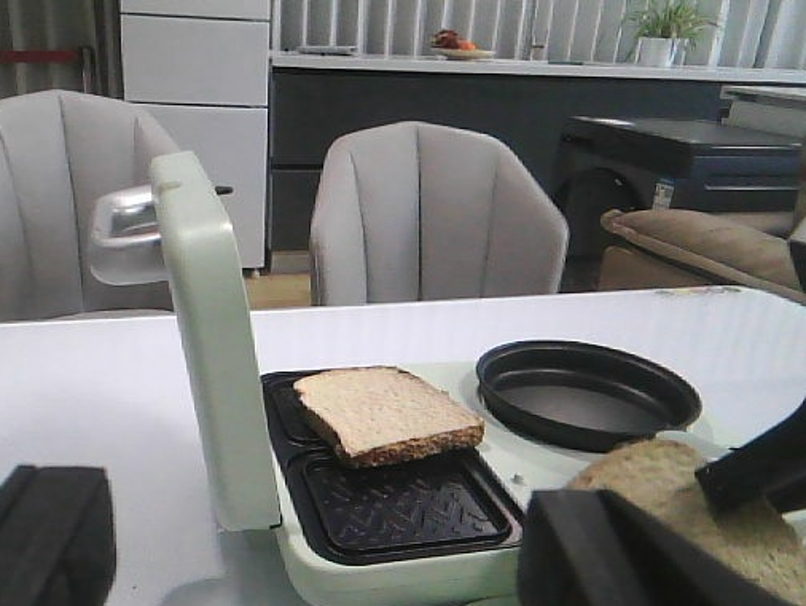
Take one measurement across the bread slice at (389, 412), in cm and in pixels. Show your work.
Physical size ≈ 10.9 cm
Opposite edges: (310, 422), (460, 405)
Apparent size = √((460 - 310)² + (422 - 405)²) = 151 px
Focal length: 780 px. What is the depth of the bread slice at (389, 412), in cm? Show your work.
Depth = focal length · physical size / apparent size = 780 · 10.9 / 151 = 56.3 cm
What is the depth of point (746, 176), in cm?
205.0
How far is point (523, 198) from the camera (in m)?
1.416
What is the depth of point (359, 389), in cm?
59.1
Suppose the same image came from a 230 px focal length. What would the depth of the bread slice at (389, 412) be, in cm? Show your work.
Depth = focal length · physical size / apparent size = 230 · 10.9 / 151 = 16.6 cm
